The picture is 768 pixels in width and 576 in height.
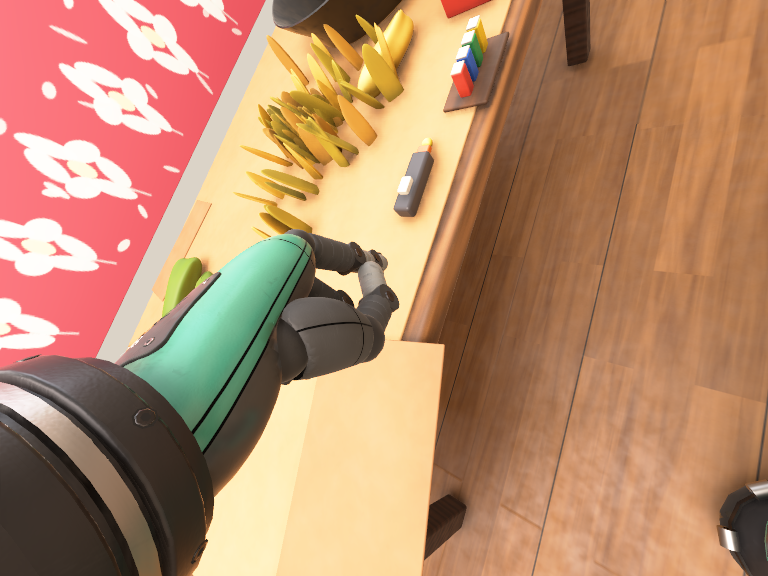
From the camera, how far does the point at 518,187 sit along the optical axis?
47.22 inches

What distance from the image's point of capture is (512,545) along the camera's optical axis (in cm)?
86.2

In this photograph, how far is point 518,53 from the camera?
0.516 metres

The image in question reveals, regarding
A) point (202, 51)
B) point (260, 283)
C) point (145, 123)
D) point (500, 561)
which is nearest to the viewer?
point (260, 283)

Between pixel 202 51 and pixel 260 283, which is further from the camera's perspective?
pixel 202 51

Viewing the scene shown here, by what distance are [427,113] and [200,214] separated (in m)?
0.854

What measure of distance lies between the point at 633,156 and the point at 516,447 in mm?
1033

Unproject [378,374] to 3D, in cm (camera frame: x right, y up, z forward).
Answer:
(-0.8, -12.5, 43.3)

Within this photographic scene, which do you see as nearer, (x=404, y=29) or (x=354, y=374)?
(x=354, y=374)

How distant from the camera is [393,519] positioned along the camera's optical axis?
0.359m

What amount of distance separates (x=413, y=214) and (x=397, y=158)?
14.8 cm

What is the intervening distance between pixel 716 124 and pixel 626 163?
0.747ft

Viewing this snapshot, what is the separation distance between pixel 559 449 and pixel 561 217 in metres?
0.761

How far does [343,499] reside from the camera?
1.322 feet

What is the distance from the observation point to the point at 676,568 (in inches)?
27.06

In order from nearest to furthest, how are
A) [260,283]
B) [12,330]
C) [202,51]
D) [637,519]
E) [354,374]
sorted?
[260,283] < [354,374] < [637,519] < [12,330] < [202,51]

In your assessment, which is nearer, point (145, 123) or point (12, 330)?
point (12, 330)

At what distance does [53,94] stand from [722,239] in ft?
6.931

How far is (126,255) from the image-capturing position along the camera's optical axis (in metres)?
1.224

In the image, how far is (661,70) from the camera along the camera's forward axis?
1.039 metres

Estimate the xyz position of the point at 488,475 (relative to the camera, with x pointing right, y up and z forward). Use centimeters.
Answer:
(33.2, -59.5, 94.9)

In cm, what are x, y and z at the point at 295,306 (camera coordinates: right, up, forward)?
(-3.0, -0.6, 10.0)

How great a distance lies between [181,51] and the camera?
1.249 m
